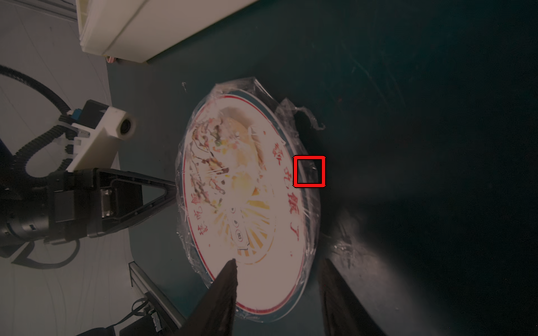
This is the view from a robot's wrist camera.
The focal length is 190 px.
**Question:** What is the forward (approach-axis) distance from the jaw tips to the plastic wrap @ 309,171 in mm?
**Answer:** ~41 mm

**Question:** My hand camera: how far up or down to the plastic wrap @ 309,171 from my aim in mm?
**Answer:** 34 mm up

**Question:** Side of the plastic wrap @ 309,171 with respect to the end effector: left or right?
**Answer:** Right

